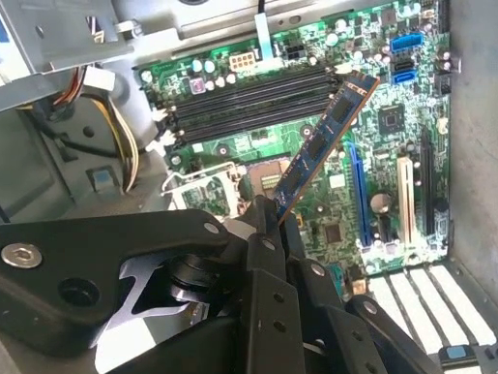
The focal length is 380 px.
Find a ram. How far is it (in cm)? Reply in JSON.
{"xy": [322, 146], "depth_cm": 14.4}
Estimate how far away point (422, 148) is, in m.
0.330
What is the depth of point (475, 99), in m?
0.280
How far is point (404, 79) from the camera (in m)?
0.301
